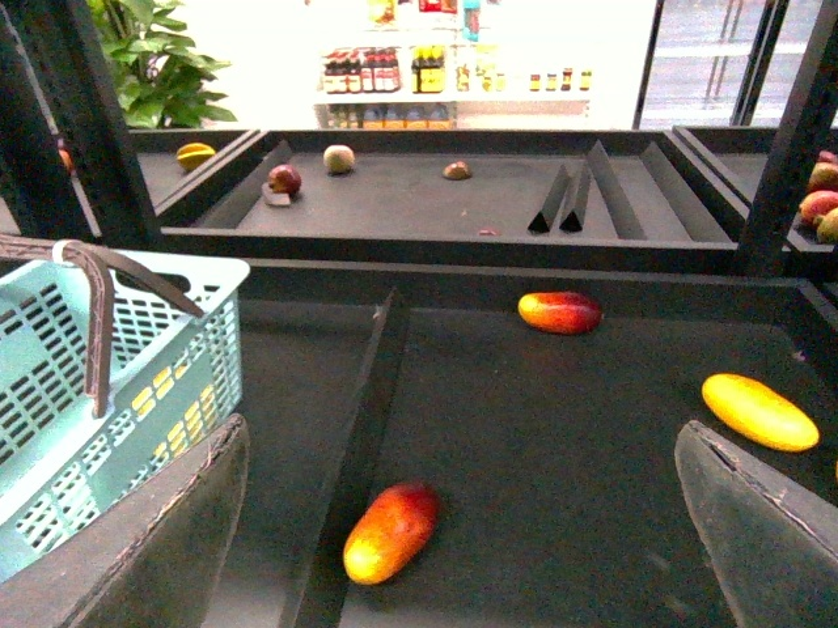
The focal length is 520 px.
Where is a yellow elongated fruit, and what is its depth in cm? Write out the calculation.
Position in the image: (760, 412)
Edges: (745, 437), (774, 390)
Size in pixels = sqrt((774 - 745)**2 + (437 - 390)**2) = 55 px
Real size ~ 6.5 cm
Distance from the camera = focal length * real size / size in pixels = 520 * 6.5 / 55 = 61.5 cm
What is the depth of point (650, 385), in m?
0.708
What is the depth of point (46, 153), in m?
0.849
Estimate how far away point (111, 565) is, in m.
0.063
